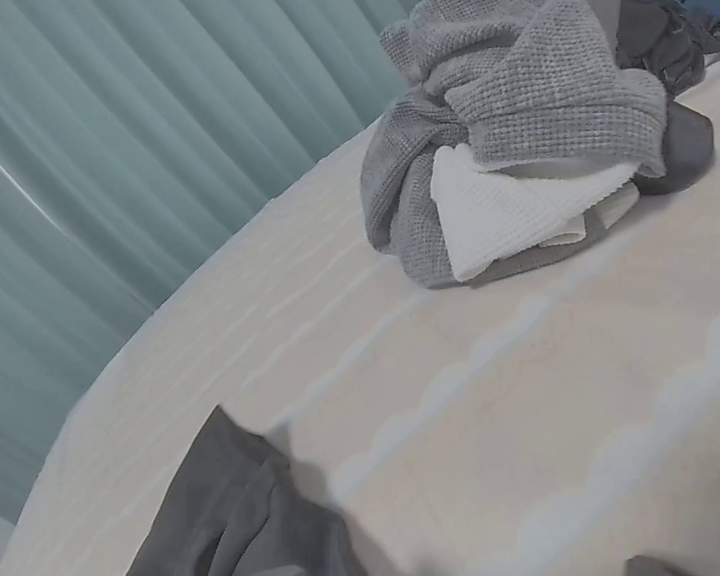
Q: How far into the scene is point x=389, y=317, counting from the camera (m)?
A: I'd say 0.235 metres.
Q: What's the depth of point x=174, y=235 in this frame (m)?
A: It's about 1.383 metres away.
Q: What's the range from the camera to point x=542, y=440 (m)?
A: Roughly 0.114 metres.
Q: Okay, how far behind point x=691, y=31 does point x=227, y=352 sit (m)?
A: Roughly 0.178 metres.
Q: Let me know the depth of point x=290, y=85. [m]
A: About 1.280 metres from the camera.
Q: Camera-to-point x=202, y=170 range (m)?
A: The camera is 1.326 metres from point x=202, y=170.
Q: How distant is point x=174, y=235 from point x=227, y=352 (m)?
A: It's about 1.130 metres.
